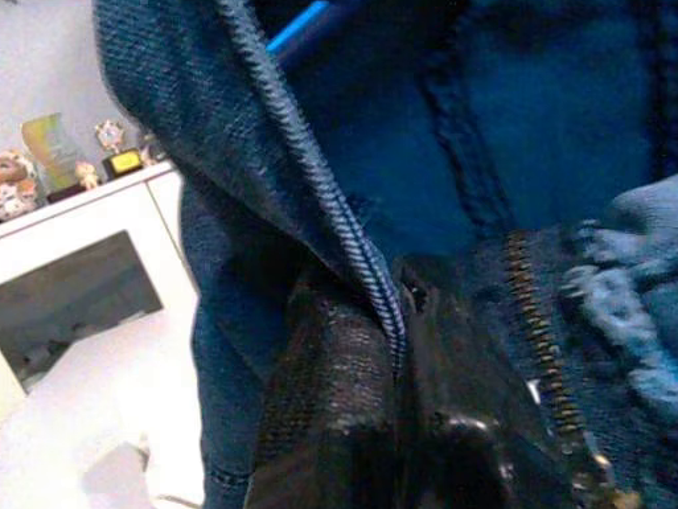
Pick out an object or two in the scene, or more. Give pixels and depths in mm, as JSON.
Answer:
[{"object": "brass zipper", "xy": [547, 344], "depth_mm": 117}]

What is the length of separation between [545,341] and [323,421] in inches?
3.02

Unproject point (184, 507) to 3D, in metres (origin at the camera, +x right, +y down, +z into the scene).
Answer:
(-0.078, 0.127, 0.273)

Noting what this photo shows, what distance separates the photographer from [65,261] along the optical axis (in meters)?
0.892

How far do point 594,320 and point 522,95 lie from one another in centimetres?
5.7

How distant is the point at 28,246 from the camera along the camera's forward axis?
861 mm

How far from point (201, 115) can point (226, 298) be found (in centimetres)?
4.9

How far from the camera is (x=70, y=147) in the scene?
3.799ft

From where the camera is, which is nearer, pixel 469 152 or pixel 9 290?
pixel 469 152

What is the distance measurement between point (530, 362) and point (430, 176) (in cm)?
5.1

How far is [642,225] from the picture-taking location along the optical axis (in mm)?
118

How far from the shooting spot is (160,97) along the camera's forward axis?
65mm

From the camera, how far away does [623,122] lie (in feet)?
0.446

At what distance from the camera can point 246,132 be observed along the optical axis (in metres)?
0.062

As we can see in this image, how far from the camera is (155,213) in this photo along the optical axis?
96.4 centimetres

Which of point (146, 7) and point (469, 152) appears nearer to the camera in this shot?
point (146, 7)

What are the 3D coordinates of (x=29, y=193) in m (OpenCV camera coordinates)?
(-0.653, -0.129, 1.122)

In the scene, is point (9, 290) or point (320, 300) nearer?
point (320, 300)
